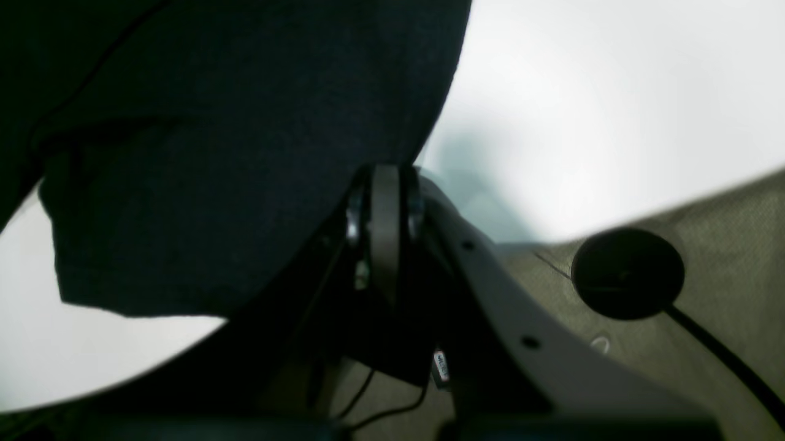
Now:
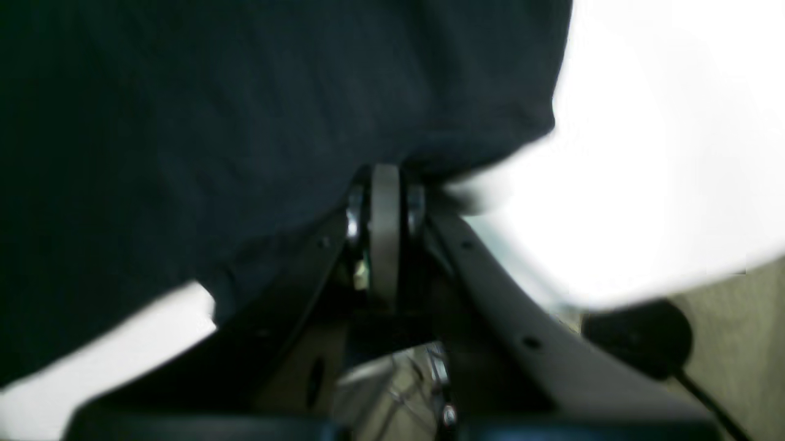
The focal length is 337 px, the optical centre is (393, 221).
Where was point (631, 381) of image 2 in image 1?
on the gripper
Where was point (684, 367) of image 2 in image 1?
[675, 302]
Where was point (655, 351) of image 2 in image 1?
[647, 289]
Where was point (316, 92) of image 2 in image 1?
out of view
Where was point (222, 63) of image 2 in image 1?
out of view
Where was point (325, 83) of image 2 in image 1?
out of view
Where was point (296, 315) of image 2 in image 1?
on the gripper
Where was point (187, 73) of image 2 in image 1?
out of view
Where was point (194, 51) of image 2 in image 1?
out of view
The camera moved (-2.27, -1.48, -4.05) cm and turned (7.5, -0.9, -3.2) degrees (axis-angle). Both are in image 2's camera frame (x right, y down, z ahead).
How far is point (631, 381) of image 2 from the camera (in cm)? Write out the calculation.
In image 1: it moves with the camera, so can't triangulate
Depth by eye ≈ 4.8 cm
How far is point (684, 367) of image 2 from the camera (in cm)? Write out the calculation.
In image 1: (675, 302)
Lens distortion: small
Without the rotation = (675, 302) rotated by (-7.5, 0.9, 3.2) degrees = (691, 369)
Shift in x = 691 - 684 = 7 px, too small to triangulate
Depth by eye ≈ 73.4 cm
